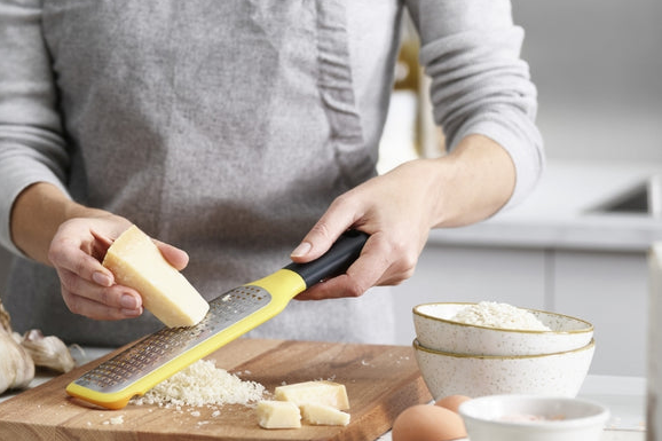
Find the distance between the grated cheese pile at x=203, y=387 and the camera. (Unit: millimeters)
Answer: 1735 mm.
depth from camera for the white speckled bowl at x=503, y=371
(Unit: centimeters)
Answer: 164.9 cm.
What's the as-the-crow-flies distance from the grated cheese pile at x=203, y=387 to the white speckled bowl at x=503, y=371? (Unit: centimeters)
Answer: 28.4 cm.
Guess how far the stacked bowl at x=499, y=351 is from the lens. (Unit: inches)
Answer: 65.1 in.
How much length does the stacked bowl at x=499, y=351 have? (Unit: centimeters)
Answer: 15.9 cm.
